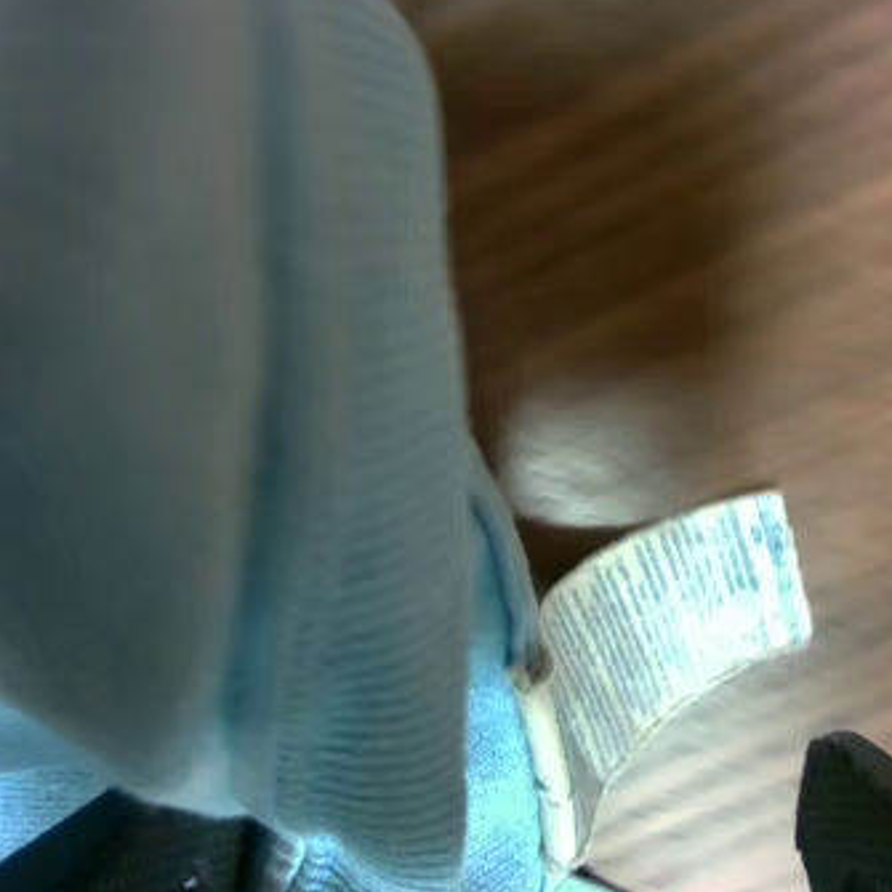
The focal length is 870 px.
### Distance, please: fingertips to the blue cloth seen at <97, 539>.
The fingertips are 50 mm from the blue cloth seen at <97, 539>.

